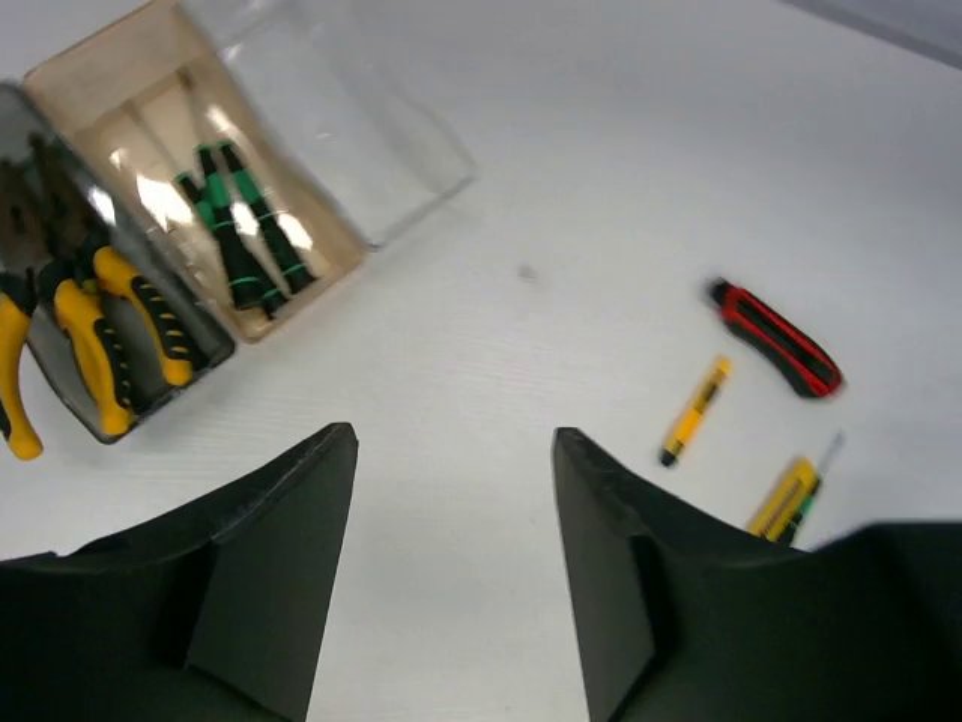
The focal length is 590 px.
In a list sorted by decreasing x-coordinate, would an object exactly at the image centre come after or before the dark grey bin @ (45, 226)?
before
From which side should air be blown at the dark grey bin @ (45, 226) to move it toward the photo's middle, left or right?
left
